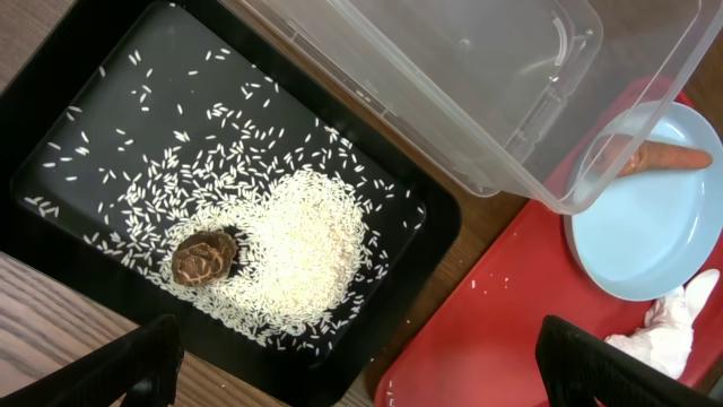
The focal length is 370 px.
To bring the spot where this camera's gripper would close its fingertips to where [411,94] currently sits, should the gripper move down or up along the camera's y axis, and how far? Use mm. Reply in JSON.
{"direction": "up", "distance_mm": 98}

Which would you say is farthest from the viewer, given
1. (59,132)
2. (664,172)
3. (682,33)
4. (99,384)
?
(664,172)

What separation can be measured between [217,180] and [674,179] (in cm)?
42.6

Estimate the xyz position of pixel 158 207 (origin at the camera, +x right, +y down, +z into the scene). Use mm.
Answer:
(-140, 2, 251)

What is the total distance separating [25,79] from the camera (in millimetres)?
193

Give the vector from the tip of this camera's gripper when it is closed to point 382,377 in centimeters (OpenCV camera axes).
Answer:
(1.8, 11.3, 21.6)

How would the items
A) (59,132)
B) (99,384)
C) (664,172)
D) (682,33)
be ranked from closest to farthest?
(99,384) < (59,132) < (682,33) < (664,172)

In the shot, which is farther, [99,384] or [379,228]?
[379,228]

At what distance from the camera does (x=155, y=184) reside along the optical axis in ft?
0.818

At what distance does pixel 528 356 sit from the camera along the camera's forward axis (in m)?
0.345

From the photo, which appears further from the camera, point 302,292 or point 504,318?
point 504,318

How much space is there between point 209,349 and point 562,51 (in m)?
0.364

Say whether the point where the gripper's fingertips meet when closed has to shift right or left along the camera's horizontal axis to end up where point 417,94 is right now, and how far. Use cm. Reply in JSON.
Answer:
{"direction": "right", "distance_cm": 3.2}

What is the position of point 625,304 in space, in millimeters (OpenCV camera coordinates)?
(267, 102, 368)

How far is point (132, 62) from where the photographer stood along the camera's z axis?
0.781 ft

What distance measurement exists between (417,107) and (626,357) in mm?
196

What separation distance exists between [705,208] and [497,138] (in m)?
0.245

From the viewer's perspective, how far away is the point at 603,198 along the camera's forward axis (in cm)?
34.1

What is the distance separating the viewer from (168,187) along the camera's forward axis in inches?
9.89

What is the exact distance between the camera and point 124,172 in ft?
0.800

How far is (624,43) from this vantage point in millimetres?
323

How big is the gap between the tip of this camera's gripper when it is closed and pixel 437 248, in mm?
189

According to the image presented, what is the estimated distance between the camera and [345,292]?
0.957ft

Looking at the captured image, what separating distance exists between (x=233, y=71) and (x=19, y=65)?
4.98 inches

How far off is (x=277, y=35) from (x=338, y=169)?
0.340 feet

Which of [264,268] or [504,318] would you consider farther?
[504,318]

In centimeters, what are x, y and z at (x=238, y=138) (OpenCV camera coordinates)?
(-8.7, -4.7, 25.9)
